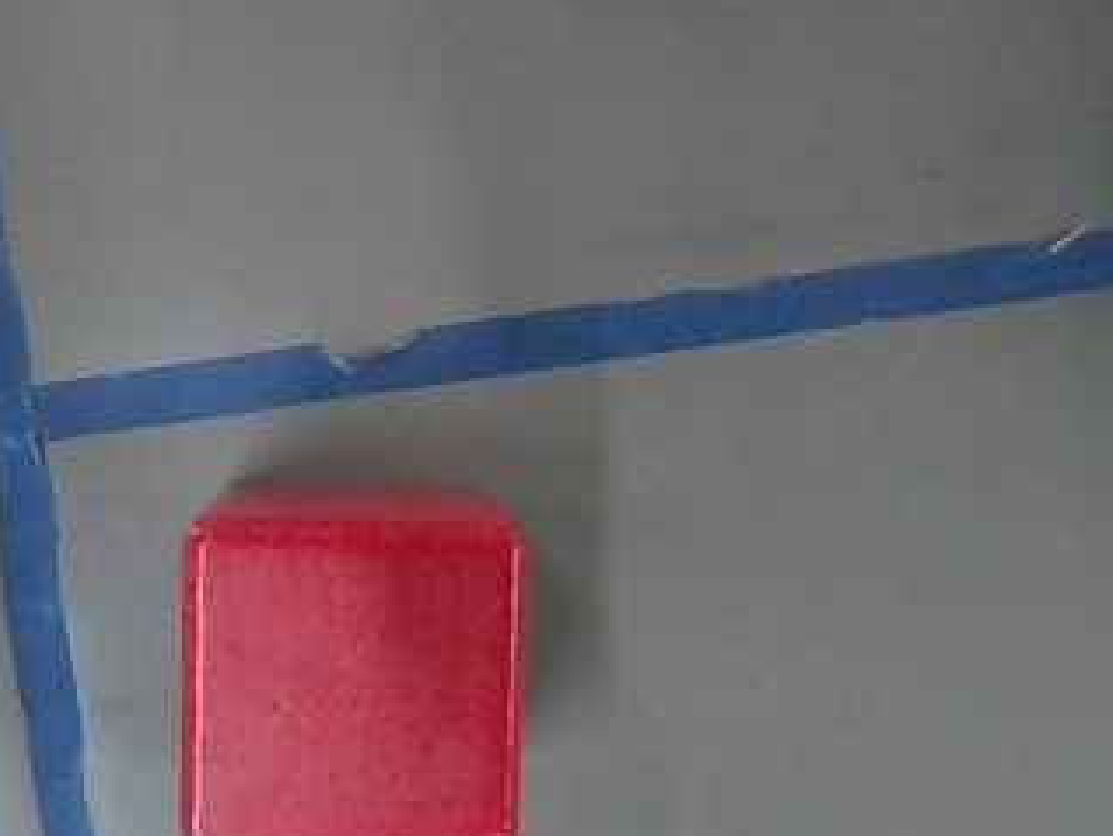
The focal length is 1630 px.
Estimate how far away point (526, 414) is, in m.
0.28
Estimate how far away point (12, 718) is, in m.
0.28
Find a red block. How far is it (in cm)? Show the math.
Pixel: (351, 617)
Opposite edges: (185, 668), (521, 674)
Span in the image = sqrt((521 - 185)^2 + (674 - 668)^2) = 336 px
Real span ≈ 4.8 cm
Distance = focal length * real span / span in the image = 1630 * 4.8 / 336 = 23.3 cm
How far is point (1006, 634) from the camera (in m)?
0.28
